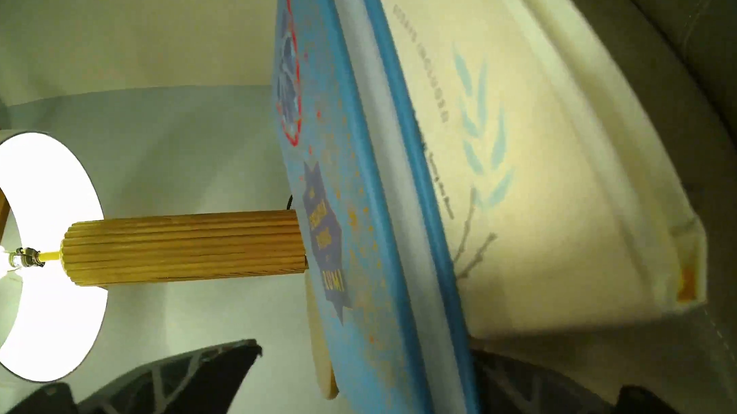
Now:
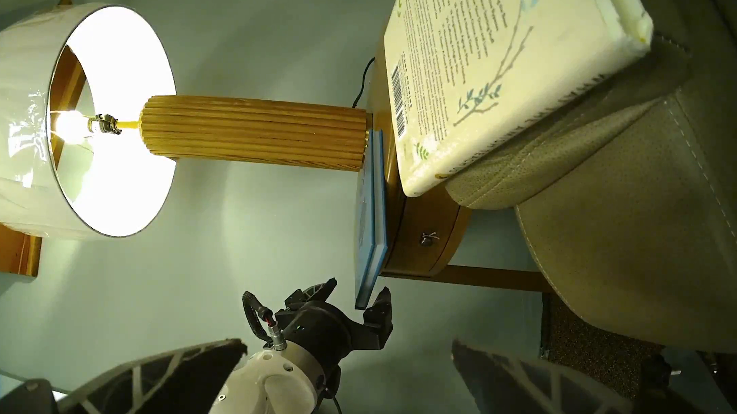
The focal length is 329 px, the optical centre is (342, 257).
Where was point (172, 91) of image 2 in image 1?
[97, 214]
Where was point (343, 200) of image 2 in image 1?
[293, 294]
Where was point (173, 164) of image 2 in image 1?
[104, 292]
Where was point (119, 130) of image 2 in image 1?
[42, 262]
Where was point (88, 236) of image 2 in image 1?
[22, 384]
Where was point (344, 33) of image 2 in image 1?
[271, 130]
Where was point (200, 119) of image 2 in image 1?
[125, 245]
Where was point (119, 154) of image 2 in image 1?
[49, 281]
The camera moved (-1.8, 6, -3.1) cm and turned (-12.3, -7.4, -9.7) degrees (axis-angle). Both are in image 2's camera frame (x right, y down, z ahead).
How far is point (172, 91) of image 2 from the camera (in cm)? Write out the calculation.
Match in image 1: (97, 214)
Lens distortion: too large to triangulate
Estimated depth ≈ 74.5 cm
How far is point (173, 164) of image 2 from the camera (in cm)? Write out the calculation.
Match in image 1: (104, 292)
Lens distortion: too large to triangulate
Estimated depth ≈ 82.0 cm
